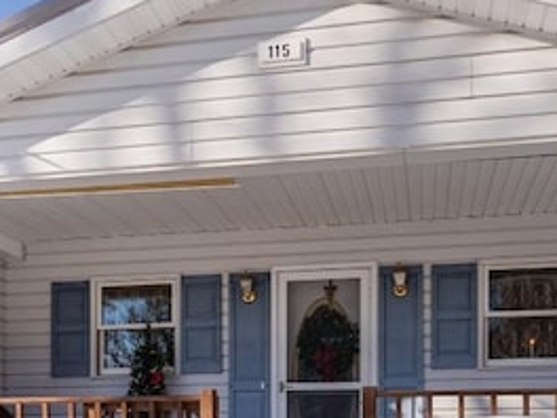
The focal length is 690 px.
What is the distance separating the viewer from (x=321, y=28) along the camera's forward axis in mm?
4640

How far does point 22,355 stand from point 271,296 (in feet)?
8.61

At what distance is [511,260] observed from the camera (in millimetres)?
6056

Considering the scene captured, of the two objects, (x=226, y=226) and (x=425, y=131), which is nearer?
(x=425, y=131)

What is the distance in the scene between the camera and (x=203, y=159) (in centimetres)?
463

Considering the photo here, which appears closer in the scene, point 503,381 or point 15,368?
point 503,381

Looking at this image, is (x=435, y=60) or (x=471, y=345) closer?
(x=435, y=60)

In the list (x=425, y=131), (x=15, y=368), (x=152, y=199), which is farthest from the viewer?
(x=15, y=368)

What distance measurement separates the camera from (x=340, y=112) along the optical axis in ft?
14.7

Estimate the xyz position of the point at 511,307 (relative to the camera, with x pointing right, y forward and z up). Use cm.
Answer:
(209, 604, -88)

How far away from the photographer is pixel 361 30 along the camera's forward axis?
180 inches

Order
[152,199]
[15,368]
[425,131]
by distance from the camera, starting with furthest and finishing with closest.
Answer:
1. [15,368]
2. [152,199]
3. [425,131]

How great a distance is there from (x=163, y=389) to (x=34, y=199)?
6.88 ft

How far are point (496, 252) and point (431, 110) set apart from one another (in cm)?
223

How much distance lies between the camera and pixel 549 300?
5.98 meters

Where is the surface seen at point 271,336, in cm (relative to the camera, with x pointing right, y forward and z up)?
(-6, 630, -118)

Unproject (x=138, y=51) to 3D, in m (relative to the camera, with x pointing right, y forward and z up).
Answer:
(-0.93, 4.92, 1.04)

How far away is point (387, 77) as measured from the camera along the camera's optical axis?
4496 millimetres

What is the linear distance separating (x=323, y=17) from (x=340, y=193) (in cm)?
143

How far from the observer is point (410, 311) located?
614 cm

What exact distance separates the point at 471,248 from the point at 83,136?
11.2 feet

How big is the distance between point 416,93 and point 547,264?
2503 mm

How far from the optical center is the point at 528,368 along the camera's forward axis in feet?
19.1
